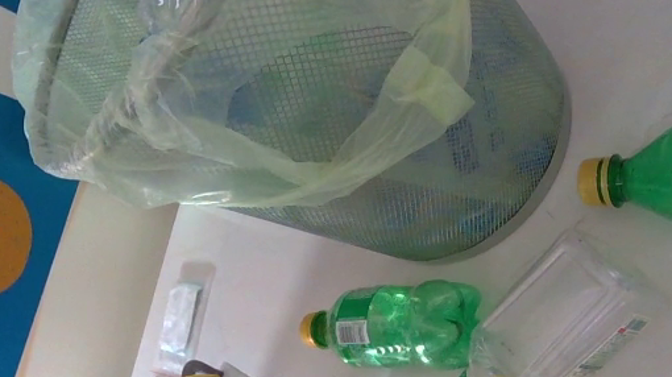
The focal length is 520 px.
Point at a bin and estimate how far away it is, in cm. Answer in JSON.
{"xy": [324, 71], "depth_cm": 21.1}
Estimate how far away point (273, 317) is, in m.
0.543
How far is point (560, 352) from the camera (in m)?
0.286
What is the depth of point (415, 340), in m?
0.352
